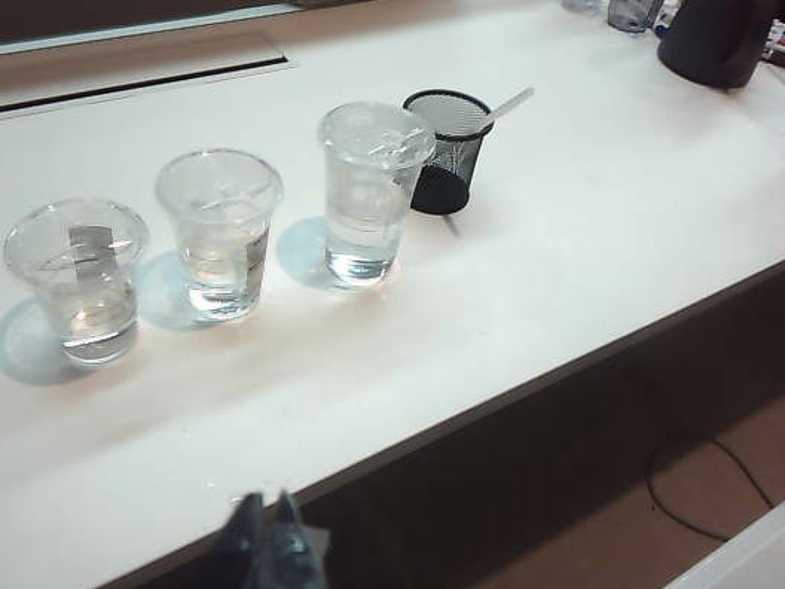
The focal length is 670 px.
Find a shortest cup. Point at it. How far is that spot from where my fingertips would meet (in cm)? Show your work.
Where the fingertips would meet: pixel (267, 520), depth ≈ 9.5 cm
Shortest cup: pixel (75, 249), depth ≈ 48.2 cm
Forward = object depth − fingertip depth = 48.2 − 9.5 = 38.7 cm
Right of the fingertips ≈ -17.5 cm
Down from the fingertips ≈ -3.9 cm
Straight-line distance = √(forward² + right² + down²) = √(38.7² + (-17.5)² + (-3.9)²) = 42.7 cm
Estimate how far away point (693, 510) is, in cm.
128.2
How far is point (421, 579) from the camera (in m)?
1.15
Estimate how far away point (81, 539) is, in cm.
43.5
